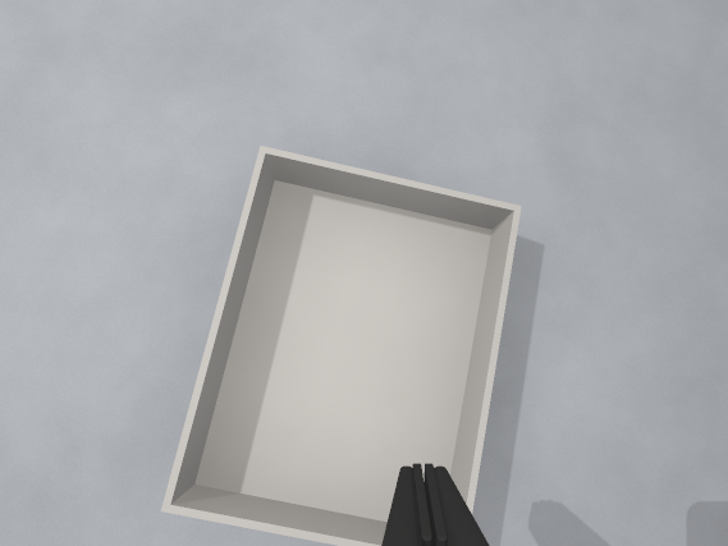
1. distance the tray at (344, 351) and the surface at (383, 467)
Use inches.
1.9
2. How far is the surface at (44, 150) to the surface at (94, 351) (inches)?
3.5
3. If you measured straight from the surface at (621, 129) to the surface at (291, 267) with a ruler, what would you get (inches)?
6.6
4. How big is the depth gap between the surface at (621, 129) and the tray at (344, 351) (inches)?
1.2
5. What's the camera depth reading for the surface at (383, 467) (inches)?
7.2
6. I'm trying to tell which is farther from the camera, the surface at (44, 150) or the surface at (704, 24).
surface at (704, 24)
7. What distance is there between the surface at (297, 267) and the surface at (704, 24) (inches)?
9.3
